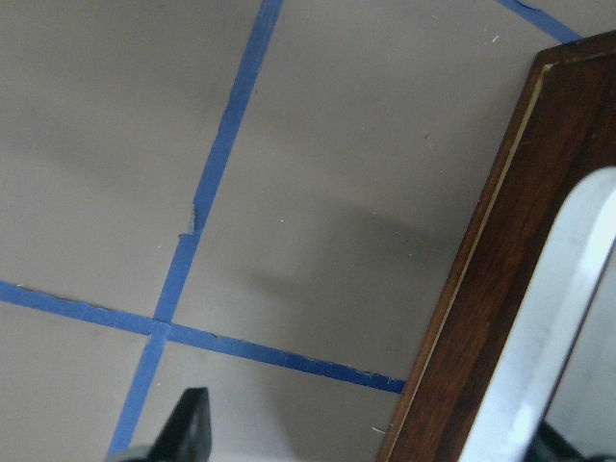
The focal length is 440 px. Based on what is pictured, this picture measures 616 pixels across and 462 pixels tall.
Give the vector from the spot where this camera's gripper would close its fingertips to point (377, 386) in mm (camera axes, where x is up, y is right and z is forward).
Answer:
(-41, 30, 125)

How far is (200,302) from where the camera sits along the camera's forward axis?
0.243m

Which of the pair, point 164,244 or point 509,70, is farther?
point 509,70

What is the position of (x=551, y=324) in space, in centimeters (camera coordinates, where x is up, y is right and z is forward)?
(-3.3, 8.1, 15.2)

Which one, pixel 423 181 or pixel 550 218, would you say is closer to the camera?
pixel 550 218

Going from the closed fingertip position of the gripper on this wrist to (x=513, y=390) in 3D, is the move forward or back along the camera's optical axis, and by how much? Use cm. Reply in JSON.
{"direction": "back", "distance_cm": 2.4}

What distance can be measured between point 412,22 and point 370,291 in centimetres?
15.5

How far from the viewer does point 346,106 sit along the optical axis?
244mm

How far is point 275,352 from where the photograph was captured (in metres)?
0.262

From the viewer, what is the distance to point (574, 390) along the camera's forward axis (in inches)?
7.34

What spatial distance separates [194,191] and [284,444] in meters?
0.165

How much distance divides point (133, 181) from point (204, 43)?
0.252ft

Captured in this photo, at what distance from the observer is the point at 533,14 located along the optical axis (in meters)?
0.265

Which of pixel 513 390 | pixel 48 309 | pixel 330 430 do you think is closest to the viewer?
pixel 513 390

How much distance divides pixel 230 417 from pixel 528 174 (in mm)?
221

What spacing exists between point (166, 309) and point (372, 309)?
0.395 ft

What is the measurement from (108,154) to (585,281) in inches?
8.29

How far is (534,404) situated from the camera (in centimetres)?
14.7

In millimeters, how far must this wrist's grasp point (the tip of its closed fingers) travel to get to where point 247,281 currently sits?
105

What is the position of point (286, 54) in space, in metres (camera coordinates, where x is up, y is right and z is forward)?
(0.090, -0.014, 0.230)

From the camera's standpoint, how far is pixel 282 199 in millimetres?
245

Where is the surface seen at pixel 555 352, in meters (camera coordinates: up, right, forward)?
(-0.043, 0.083, 0.152)

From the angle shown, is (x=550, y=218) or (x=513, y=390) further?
(x=550, y=218)

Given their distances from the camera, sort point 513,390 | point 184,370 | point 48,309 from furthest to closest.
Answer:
point 184,370
point 48,309
point 513,390

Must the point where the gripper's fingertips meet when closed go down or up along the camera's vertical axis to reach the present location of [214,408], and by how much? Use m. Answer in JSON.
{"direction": "down", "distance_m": 0.045}

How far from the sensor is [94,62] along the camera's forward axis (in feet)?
0.681

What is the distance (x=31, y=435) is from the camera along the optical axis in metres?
0.233
